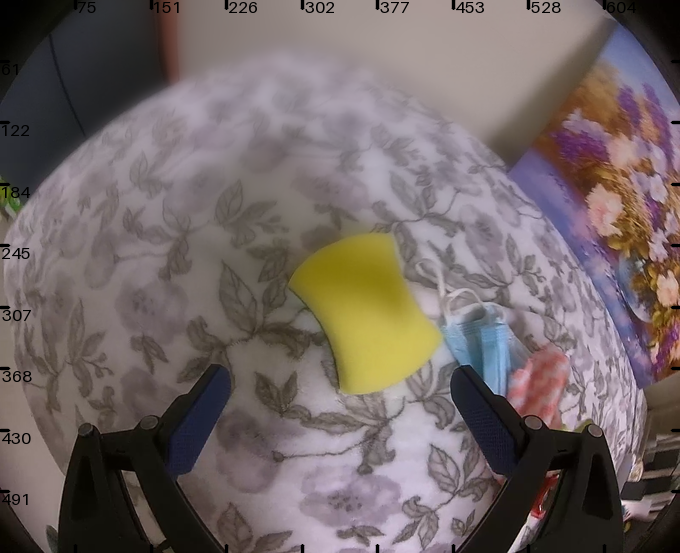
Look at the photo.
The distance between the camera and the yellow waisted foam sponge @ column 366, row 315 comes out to one hundred sixty millimetres.
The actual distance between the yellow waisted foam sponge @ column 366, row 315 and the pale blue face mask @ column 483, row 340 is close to one hundred millimetres.
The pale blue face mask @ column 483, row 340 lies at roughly one hundred seventy-eight millimetres from the camera.
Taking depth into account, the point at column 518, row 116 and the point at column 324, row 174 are three hundred forty-six millimetres apart.
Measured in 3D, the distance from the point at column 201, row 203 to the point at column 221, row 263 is sixty-eight millimetres.
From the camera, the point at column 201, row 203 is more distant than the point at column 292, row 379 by thirty-three millimetres.
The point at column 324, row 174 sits two hundred thirty-nine millimetres from the camera.
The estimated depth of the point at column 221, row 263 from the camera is one hundred eighty-nine millimetres.
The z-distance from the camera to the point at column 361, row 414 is one hundred seventy-one millimetres.
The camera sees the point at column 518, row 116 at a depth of two hundred seventy-one millimetres.
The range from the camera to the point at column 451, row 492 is one hundred fifty-seven millimetres.
